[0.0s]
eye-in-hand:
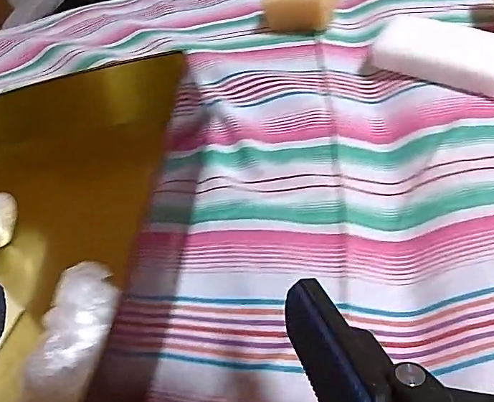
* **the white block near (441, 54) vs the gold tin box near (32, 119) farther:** The gold tin box
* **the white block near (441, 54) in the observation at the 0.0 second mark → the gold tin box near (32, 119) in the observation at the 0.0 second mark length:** 31.0 cm
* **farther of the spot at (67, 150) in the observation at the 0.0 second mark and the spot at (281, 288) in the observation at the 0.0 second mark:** The spot at (67, 150) in the observation at the 0.0 second mark
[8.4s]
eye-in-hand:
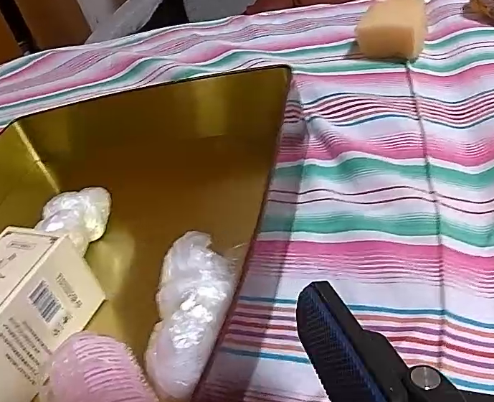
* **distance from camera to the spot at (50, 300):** 19.2 cm
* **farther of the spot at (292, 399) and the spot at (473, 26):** The spot at (473, 26)
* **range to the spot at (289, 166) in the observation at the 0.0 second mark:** 24.7 cm
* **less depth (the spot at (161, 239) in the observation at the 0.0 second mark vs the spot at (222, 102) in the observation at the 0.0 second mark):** The spot at (161, 239) in the observation at the 0.0 second mark
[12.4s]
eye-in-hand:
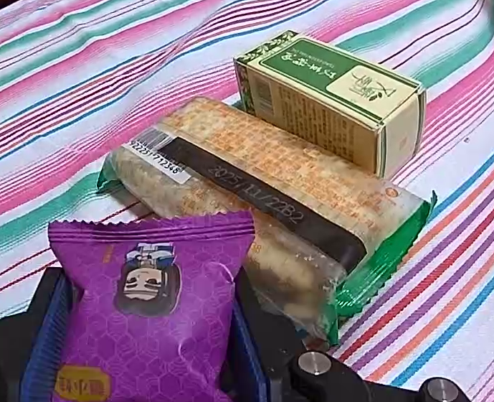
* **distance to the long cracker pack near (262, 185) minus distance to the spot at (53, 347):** 4.7 cm
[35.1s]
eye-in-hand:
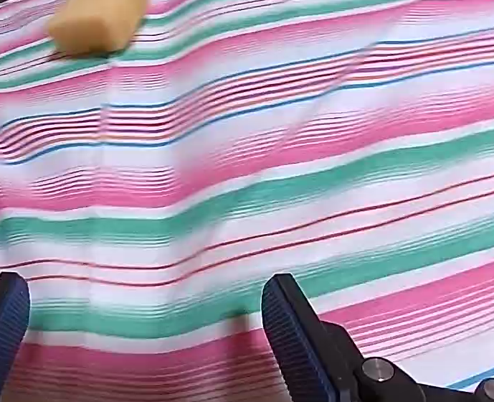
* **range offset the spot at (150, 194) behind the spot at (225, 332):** 4.7 cm
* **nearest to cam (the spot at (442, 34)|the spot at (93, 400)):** The spot at (93, 400)
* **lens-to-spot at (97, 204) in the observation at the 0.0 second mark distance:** 26.7 cm
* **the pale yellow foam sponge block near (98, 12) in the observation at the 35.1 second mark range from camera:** 24.1 cm
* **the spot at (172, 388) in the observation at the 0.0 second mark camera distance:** 17.6 cm
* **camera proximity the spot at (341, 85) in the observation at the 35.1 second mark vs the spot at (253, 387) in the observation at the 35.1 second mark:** The spot at (253, 387) in the observation at the 35.1 second mark
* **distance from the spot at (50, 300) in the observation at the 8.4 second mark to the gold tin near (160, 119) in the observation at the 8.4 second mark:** 18.8 cm
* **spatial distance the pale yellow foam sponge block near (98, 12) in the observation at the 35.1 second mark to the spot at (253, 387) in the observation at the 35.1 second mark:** 22.4 cm
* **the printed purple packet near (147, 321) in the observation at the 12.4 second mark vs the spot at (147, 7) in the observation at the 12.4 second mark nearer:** The printed purple packet near (147, 321) in the observation at the 12.4 second mark
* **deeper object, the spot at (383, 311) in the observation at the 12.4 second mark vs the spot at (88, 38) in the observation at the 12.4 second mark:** The spot at (88, 38) in the observation at the 12.4 second mark
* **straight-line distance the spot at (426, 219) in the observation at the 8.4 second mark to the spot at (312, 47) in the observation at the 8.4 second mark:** 24.2 cm
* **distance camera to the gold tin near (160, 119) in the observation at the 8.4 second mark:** 34.0 cm
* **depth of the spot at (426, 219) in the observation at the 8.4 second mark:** 22.0 cm
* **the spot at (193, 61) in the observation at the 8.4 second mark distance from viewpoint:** 44.9 cm
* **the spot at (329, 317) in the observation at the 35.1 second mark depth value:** 14.9 cm
